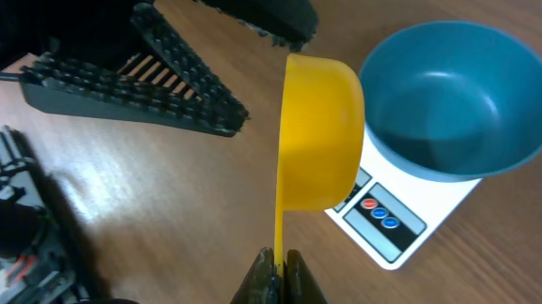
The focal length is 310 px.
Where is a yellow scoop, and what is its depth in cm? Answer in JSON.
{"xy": [322, 96], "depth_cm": 9.8}
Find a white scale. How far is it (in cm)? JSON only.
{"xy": [397, 205], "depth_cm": 32.3}
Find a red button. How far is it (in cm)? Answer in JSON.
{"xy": [368, 203], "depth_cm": 33.1}
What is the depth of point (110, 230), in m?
0.390
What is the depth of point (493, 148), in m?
0.306
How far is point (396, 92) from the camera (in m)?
0.355
